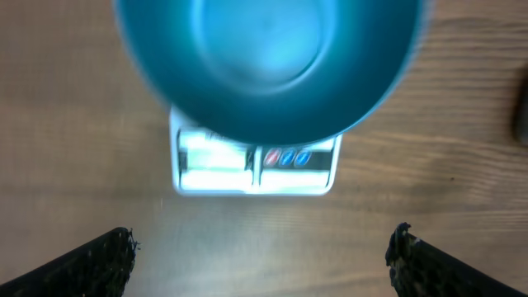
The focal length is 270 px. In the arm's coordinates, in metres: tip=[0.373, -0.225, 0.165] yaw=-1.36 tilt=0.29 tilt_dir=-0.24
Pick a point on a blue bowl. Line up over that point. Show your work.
Blue bowl: at (277, 69)
Spot straight below the gripper: (242, 153)
Error right in the picture ≈ 0.028 m
Error up in the picture ≈ 0.072 m
Picture right, in the arm's axes = (cos(yaw), sin(yaw)) = (cos(-1.36), sin(-1.36)) = (0.209, -0.978)
Picture up, in the arm's axes = (-sin(yaw), cos(yaw)) = (0.978, 0.209)
Move = error right × picture right + error up × picture up = 0.028 × (0.209, -0.978) + 0.072 × (0.978, 0.209) = (0.076, -0.012) m
New position = tip + move = (0.373, -0.225) + (0.076, -0.012) = (0.449, -0.237) m
Distance to move = √(0.076² + (-0.012)²) = 0.077 m
Lined up already (within 0.02 m)? 0.077 ≥ 0.02, so no
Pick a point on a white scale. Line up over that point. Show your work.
White scale: at (223, 166)
Spot straight below the gripper: (242, 153)
Error right in the picture ≈ -0.017 m
Error up in the picture ≈ -0.013 m
Picture right, in the arm's axes = (cos(yaw), sin(yaw)) = (cos(-1.36), sin(-1.36)) = (0.209, -0.978)
Picture up, in the arm's axes = (-sin(yaw), cos(yaw)) = (0.978, 0.209)
Move = error right × picture right + error up × picture up = -0.017 × (0.209, -0.978) + (-0.013) × (0.978, 0.209) = (-0.016, 0.014) m
New position = tip + move = (0.373, -0.225) + (-0.016, 0.014) = (0.357, -0.211) m
Distance to move = √((-0.016)² + 0.014²) = 0.021 m
Lined up already (within 0.02 m)? 0.021 ≥ 0.02, so no
